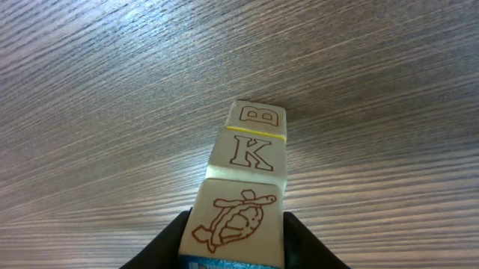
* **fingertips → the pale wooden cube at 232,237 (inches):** 0.9
